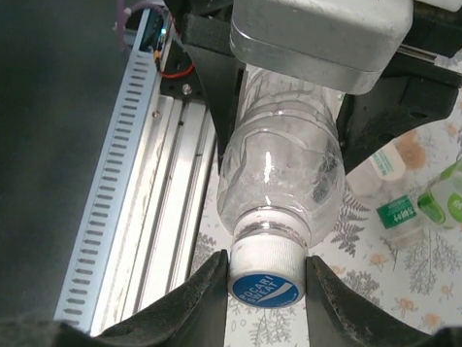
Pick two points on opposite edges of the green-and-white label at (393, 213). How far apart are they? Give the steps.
Real span ≈ 4.0 cm
Edges: (381, 220), (412, 204)
Span in pixels = √((412 − 381)² + (220 − 204)²) = 35 px
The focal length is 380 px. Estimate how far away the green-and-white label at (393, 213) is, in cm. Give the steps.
Distance from the camera = focal length × real span ÷ span in pixels = 380 × 4.0 ÷ 35 = 43.4 cm
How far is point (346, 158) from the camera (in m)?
0.209
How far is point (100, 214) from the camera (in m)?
0.443
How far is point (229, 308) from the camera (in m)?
0.431
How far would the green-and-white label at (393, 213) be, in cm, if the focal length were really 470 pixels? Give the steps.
Distance from the camera = focal length × real span ÷ span in pixels = 470 × 4.0 ÷ 35 = 53.7 cm
